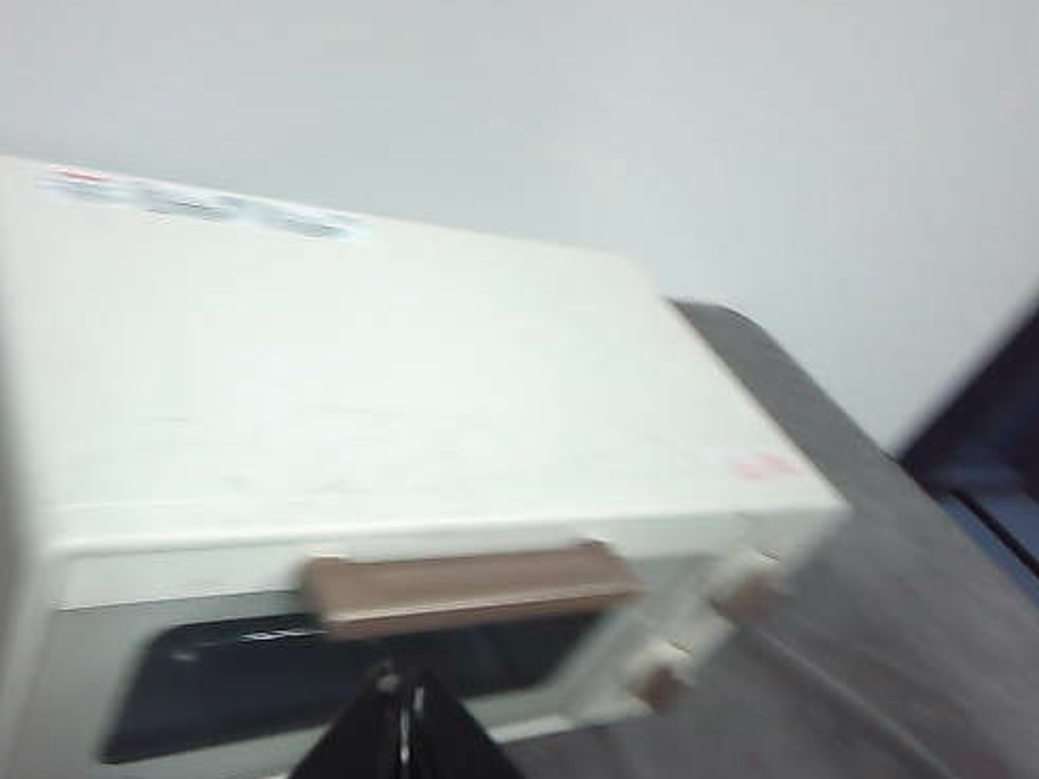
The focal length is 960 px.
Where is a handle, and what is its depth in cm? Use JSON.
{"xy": [472, 587], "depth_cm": 32.7}
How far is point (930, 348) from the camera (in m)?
1.448
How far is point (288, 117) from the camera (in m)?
0.744
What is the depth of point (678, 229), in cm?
102.9
